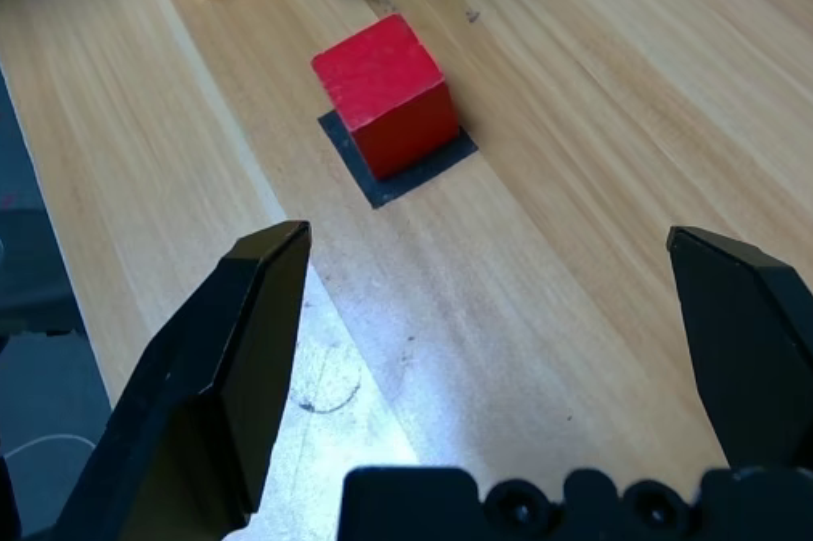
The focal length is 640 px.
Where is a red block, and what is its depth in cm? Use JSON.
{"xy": [386, 87], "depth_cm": 22.3}
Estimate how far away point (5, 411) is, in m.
0.980
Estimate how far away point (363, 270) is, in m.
0.235
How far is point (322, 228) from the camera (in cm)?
24.5
